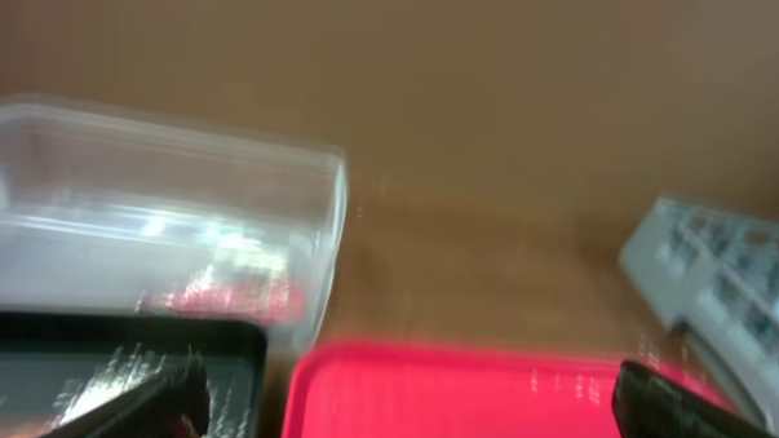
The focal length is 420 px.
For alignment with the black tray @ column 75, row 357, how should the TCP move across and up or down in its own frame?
246mm to the left, 142mm down
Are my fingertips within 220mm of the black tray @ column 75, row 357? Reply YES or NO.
NO
